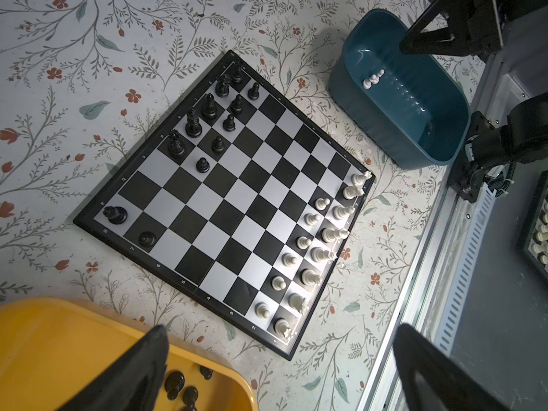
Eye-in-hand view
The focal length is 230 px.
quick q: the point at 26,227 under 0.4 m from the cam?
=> Yep
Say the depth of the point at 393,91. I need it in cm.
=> I'd say 43.2 cm.
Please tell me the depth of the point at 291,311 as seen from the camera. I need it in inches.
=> That's 11.6 in.
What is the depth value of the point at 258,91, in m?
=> Close to 0.328 m.
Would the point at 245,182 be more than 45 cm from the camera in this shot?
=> Nope
